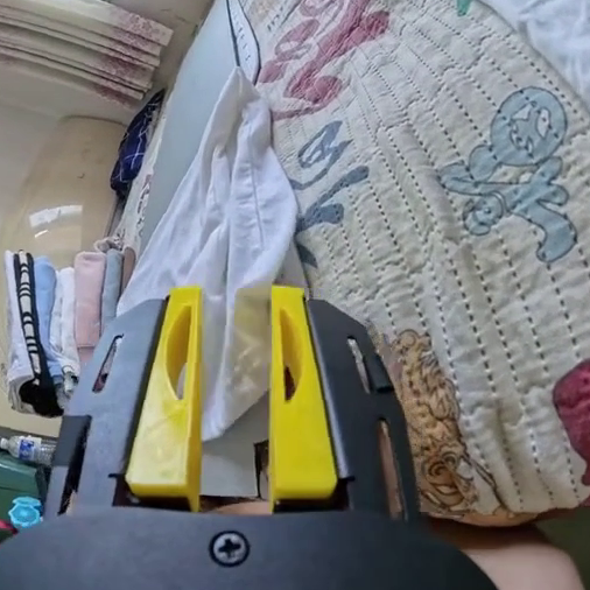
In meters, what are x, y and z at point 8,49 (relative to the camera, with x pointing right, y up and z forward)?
(-1.664, 1.565, 1.166)

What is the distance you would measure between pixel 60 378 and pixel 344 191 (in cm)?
71.9

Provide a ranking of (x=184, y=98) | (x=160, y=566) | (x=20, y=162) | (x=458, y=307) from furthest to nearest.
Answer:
(x=20, y=162), (x=184, y=98), (x=458, y=307), (x=160, y=566)

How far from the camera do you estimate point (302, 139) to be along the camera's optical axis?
0.921 ft

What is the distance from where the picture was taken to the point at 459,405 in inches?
5.11

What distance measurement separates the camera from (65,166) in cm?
172.0

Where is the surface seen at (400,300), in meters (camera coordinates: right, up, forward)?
(0.053, -0.002, 0.163)

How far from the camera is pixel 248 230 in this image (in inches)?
10.20

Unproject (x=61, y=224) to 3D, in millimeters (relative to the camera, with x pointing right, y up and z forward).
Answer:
(-1339, 424, 1568)

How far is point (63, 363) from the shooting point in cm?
62.1

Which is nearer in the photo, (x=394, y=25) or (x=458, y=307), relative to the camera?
(x=458, y=307)

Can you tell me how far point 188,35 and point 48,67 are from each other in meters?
0.933

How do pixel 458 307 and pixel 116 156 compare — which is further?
pixel 116 156

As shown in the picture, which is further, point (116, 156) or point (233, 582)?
point (116, 156)

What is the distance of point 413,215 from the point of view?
0.545 ft

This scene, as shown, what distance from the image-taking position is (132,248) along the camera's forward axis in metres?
0.971

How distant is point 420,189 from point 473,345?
8.3 centimetres

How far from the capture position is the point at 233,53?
1.677ft

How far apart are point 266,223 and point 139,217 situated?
90.9cm

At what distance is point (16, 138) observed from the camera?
157.9 centimetres

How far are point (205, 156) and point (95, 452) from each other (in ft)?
1.131

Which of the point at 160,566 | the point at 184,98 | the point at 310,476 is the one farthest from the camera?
the point at 184,98

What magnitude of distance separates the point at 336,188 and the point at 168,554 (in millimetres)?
215
